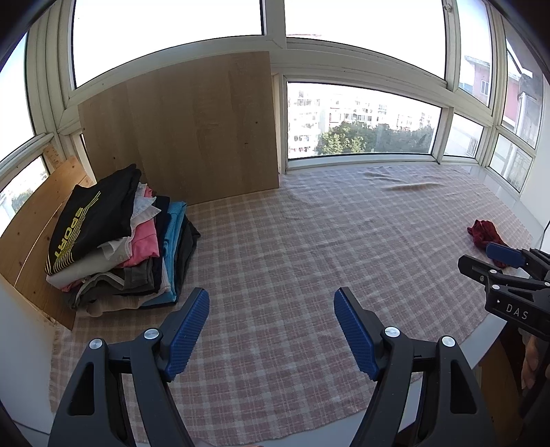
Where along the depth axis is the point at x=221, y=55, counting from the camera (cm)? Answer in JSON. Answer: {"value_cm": 37.9}
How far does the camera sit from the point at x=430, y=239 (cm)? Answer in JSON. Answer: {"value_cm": 45.7}
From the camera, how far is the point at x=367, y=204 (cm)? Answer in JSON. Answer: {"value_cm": 57.0}
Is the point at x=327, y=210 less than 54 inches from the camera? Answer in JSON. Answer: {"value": true}
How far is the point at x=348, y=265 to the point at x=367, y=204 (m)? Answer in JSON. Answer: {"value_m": 0.246}
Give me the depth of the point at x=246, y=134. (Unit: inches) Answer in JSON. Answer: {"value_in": 20.6}
